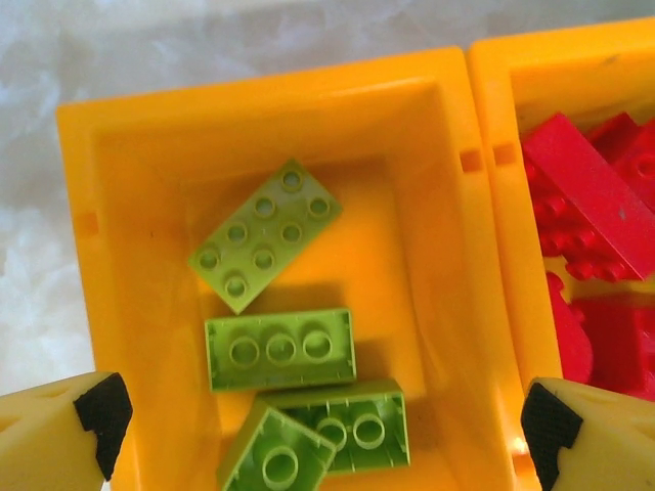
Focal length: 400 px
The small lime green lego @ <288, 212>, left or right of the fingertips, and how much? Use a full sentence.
Centering the tool tip on the small lime green lego @ <288, 212> calls for a sideways translation of 15mm to the left.
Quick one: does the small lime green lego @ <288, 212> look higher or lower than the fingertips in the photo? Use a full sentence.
In the photo, the small lime green lego @ <288, 212> appears higher than the fingertips.
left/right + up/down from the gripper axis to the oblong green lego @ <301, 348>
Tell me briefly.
Go 10mm to the left and 46mm down.
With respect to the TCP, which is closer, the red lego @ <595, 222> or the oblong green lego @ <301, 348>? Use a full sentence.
Of the red lego @ <595, 222> and the oblong green lego @ <301, 348>, the one with less distance to the fingertips is the oblong green lego.
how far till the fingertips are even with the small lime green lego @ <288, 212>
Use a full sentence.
For the fingertips to be even with the small lime green lego @ <288, 212>, the arm must advance 92mm.
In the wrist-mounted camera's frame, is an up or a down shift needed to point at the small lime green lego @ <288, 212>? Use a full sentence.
In this camera frame, the fingers aim at the small lime green lego @ <288, 212> once they move up.
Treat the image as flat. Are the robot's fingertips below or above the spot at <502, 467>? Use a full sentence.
The robot's fingertips appear above the spot at <502, 467> in the image.
